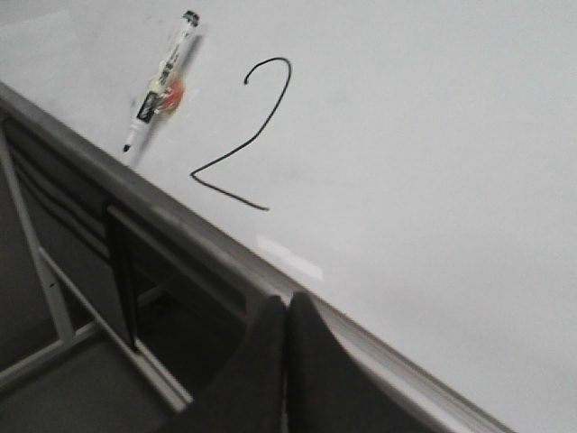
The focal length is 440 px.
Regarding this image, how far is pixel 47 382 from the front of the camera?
1.209 m

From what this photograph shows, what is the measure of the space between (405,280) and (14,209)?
103.6 centimetres

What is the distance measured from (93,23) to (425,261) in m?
0.496

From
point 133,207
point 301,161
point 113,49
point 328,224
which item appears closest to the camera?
point 328,224

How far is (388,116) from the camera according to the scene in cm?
29.2

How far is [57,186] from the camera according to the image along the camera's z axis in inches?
27.20

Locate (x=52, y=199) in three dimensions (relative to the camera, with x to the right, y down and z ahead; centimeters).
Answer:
(-39.8, -1.2, 74.1)

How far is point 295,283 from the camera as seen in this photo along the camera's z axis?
29.2cm

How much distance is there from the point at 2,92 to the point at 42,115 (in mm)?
136

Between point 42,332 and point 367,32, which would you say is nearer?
point 367,32

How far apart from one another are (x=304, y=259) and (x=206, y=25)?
0.260 meters

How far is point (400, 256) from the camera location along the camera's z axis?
10.23 inches

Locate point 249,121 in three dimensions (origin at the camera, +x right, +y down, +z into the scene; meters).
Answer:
(-0.035, -0.070, 0.358)

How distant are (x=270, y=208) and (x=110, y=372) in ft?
3.708

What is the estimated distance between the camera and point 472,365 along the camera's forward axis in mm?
225

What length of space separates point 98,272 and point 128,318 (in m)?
0.089

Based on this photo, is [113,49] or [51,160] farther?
[51,160]

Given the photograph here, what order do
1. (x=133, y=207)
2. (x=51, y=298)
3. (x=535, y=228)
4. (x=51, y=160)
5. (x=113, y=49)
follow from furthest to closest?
(x=51, y=298), (x=51, y=160), (x=113, y=49), (x=133, y=207), (x=535, y=228)

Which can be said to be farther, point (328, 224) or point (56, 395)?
point (56, 395)

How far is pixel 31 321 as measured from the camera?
118.2 cm

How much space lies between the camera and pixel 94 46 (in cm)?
52.2

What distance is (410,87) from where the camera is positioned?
28.9cm

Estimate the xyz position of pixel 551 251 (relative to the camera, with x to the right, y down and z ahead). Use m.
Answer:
(0.129, 0.022, 0.221)
